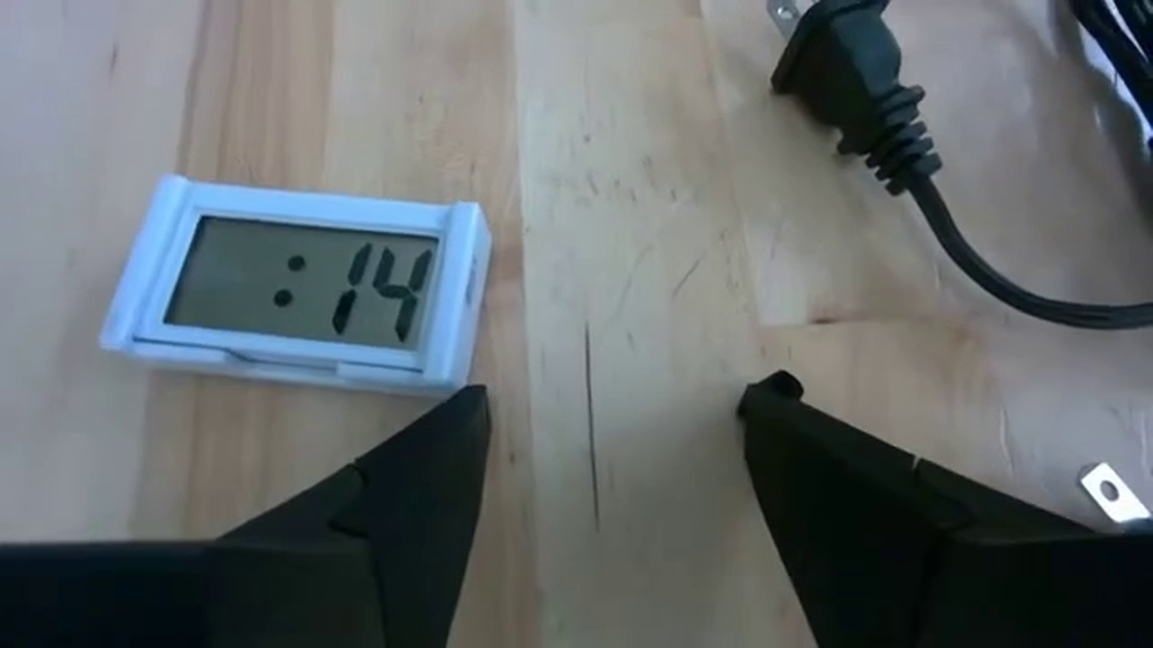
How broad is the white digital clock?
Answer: 35 mm.
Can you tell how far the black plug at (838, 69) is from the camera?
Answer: 117 mm.
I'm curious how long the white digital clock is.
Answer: 65 mm.
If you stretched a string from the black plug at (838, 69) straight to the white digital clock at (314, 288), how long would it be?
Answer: 109 mm.
